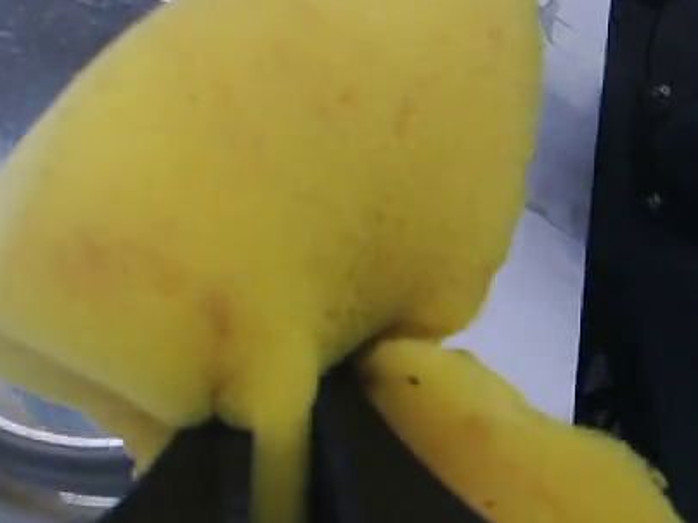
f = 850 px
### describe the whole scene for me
A soft-looking yellow material fills most of the view, very close to the camera and slightly blurry, with another yellow section at the lower right. Behind it there's a pale surface, a dark area along the right side, and a shiny, curved metallic-looking rim at the lower left.

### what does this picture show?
A blurry close-up of soft, folded-looking yellow material in front of a pale surface and a dark area.

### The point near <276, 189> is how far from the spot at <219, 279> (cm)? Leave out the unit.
1.3

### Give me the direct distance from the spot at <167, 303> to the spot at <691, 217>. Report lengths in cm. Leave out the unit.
42.9

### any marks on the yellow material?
Yes, it has faint brownish-orange smudges and a few small dark specks.

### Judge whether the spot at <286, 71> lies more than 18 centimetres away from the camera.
No.

